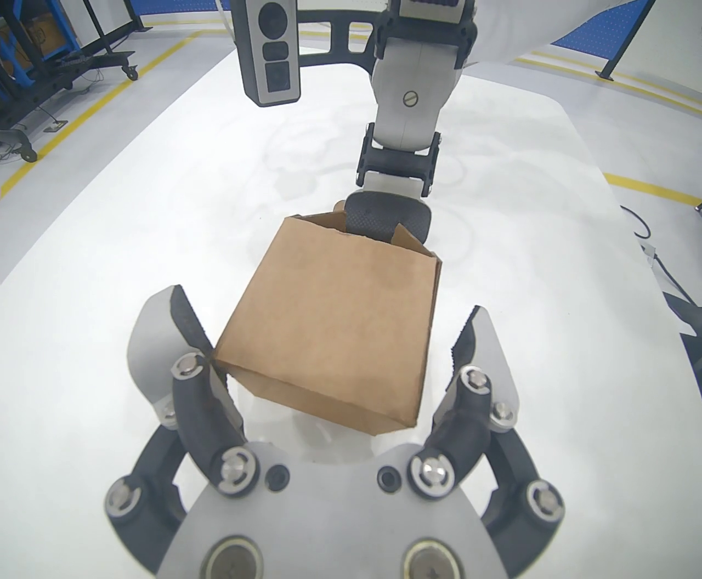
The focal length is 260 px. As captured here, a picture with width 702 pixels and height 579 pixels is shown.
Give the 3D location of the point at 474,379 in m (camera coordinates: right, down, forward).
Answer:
(0.044, 0.027, 0.081)

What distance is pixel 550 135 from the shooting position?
368mm

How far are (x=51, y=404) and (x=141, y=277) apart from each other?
10.3cm

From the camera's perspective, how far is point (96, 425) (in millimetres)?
151

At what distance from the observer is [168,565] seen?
0.145 ft

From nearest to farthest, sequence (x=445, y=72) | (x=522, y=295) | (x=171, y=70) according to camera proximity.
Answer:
(x=445, y=72) → (x=522, y=295) → (x=171, y=70)

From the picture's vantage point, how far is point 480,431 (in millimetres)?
68

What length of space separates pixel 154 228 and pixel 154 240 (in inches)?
0.58

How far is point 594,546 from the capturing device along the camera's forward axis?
0.430 ft

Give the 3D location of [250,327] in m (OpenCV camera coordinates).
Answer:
(-0.033, 0.013, 0.102)

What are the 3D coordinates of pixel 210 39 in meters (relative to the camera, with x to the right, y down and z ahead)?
(-1.105, -2.260, 2.160)

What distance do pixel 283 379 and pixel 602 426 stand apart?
0.23 m

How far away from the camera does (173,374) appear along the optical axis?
0.07m

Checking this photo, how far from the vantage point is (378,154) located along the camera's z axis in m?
0.17

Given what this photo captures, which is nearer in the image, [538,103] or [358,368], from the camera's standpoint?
[358,368]

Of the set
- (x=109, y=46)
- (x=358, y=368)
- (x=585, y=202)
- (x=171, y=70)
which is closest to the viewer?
(x=358, y=368)

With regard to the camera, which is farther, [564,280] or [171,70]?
[171,70]

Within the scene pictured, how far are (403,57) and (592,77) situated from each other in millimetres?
3352

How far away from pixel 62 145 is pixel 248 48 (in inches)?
79.94

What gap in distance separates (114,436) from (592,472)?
30.1 centimetres

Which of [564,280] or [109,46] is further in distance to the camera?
[109,46]

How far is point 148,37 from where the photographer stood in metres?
2.25

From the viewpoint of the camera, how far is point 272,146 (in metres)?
0.30
